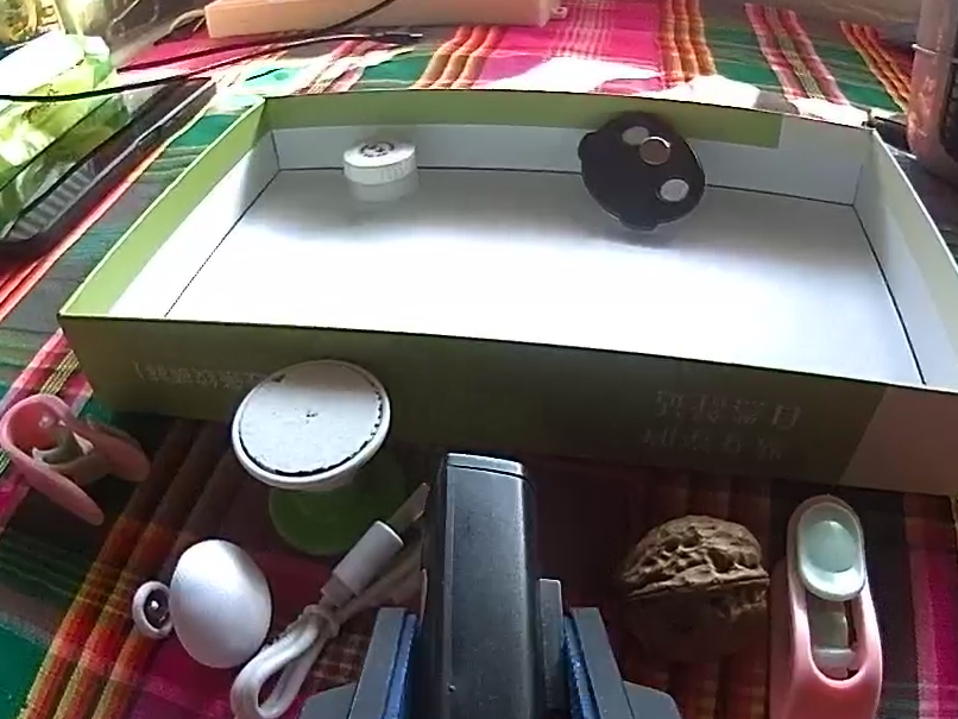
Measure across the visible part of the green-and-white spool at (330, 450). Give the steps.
Physical size: about 2.8 cm
Edge pixels: (268, 485), (391, 417)
Size in pixels = sqrt((391 - 268)^2 + (485 - 417)^2) = 141 px
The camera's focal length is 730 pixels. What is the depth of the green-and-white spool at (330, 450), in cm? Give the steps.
Depth = focal length * physical size / size in pixels = 730 * 2.8 / 141 = 14.5 cm
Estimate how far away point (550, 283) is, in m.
0.22
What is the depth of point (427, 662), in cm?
10.5
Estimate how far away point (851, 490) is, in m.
0.17
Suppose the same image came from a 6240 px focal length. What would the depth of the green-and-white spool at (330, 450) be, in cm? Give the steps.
Depth = focal length * physical size / size in pixels = 6240 * 2.8 / 141 = 123.9 cm
